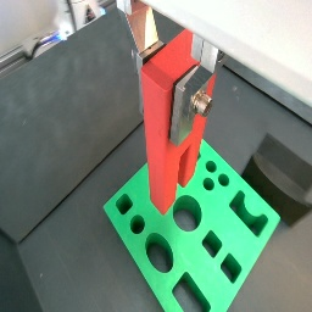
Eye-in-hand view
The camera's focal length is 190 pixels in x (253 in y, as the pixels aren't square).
How far into the scene is the block at 195,233, counting from the camera, in centimeters?
33.1
Estimate depth: the spot at 128,276. Report lengths in centimeters.
35.0
Depth to the bar at 165,128, please. Report lengths in centimeters.
13.7
What's the range from the camera to the spot at 165,276, in centimeters?
30.4
Tell me the distance from the camera to the spot at 28,264. Report lengths in centimeters.
36.3
